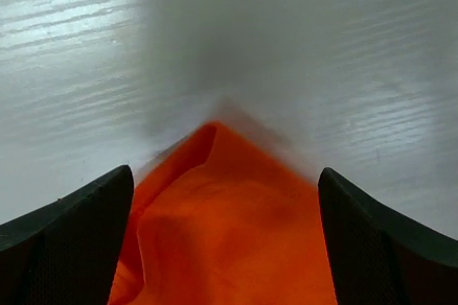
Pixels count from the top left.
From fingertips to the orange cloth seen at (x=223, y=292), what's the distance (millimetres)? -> roughly 71 mm
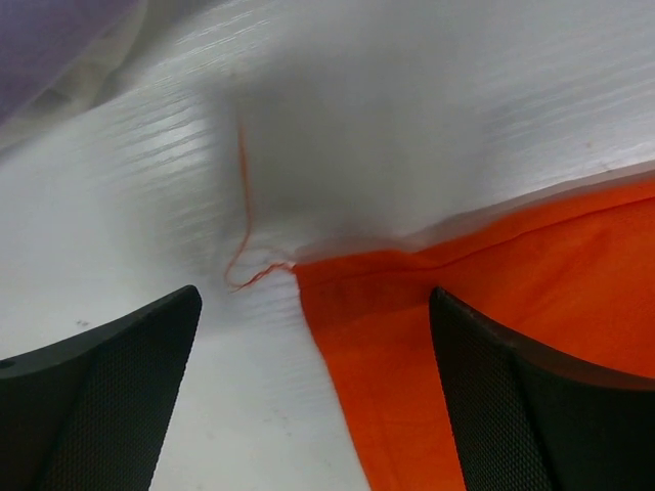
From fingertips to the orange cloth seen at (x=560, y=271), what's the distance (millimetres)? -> roughly 98 mm
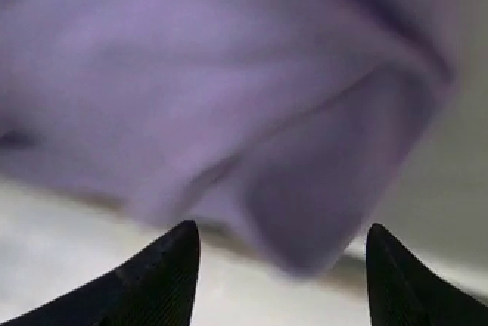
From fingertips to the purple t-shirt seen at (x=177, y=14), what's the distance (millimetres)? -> roughly 61 mm
